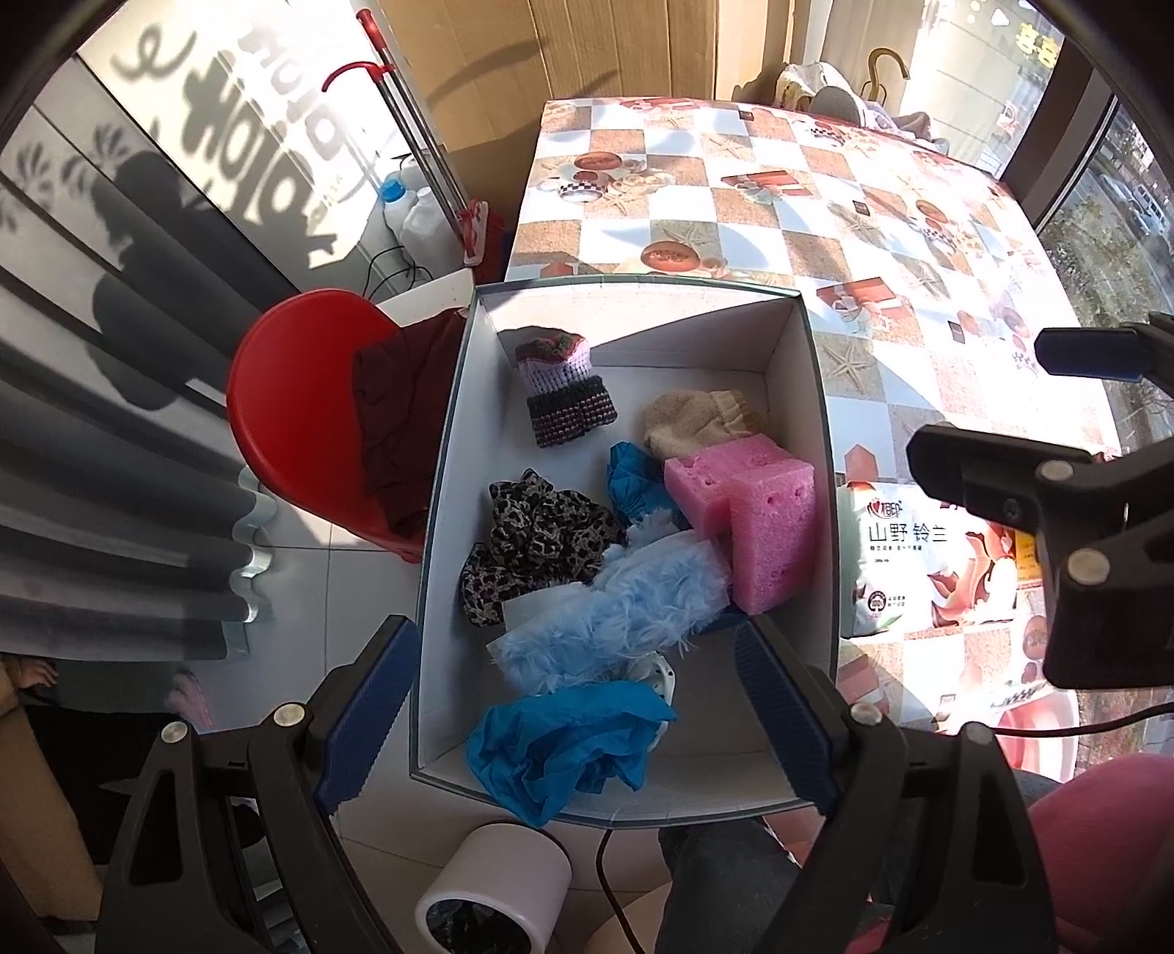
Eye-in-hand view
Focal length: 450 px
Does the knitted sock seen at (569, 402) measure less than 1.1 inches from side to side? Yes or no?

No.

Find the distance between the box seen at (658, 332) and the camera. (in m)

0.292

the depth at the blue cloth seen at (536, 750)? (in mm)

175

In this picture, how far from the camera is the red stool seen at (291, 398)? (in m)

0.483

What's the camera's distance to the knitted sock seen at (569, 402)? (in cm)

28.5

